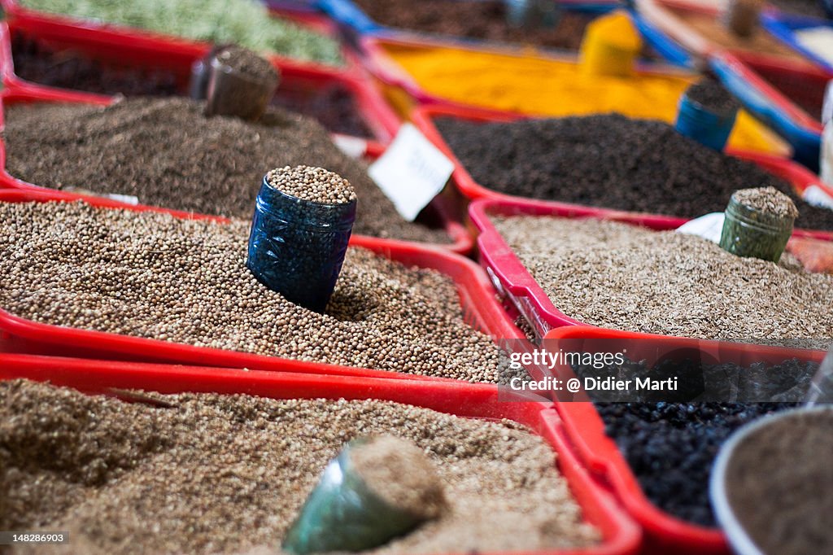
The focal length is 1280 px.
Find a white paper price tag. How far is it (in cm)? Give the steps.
Position in the image: (411, 172)
Edge pixels: (407, 219), (415, 128)
Size in the image = sqrt((415 - 407)^2 + (219 - 128)^2) = 91 px
Physical size: about 7.2 cm
Distance = focal length * physical size / size in the image = 1280 * 7.2 / 91 = 101.3 cm
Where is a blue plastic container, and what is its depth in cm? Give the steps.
Position in the image: (299, 246)
Edge pixels: (264, 176), (320, 311)
Size in the image = sqrt((320 - 264)^2 + (311 - 176)^2) = 146 px
Physical size: about 8.7 cm
Distance = focal length * physical size / size in the image = 1280 * 8.7 / 146 = 76.3 cm
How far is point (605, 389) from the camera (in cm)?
70.8
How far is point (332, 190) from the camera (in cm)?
75.7
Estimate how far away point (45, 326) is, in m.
0.704
